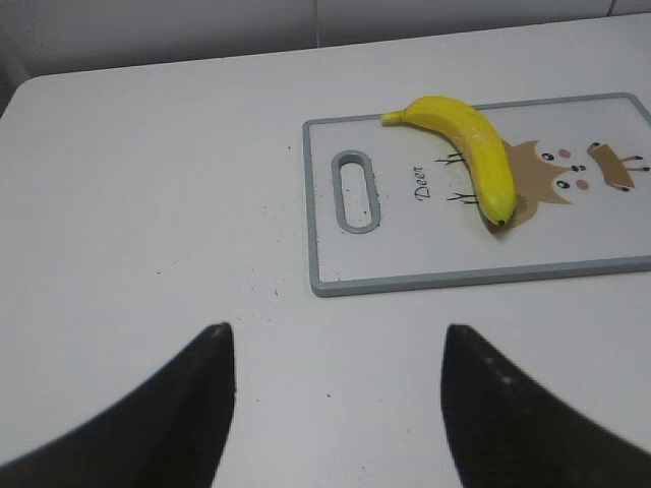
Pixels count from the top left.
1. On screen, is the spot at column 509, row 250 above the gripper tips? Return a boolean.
true
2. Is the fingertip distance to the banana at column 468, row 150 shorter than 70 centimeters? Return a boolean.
true
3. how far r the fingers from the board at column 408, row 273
11.7 inches
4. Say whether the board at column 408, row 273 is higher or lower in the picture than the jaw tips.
higher
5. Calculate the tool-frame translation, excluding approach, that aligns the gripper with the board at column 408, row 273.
2.4 inches right / 4.2 inches down
